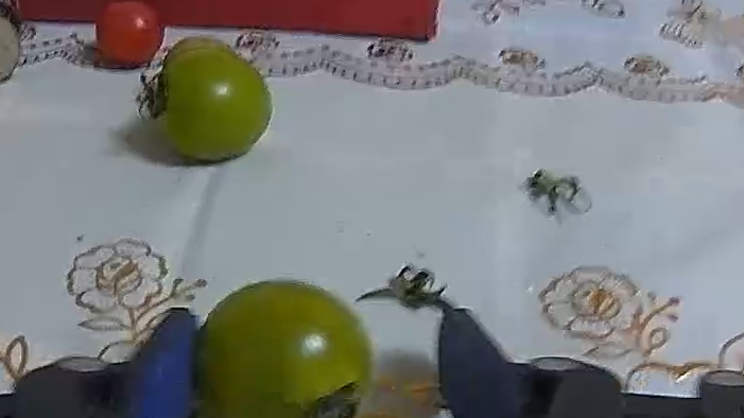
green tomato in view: Yes
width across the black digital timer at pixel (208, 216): Not in frame
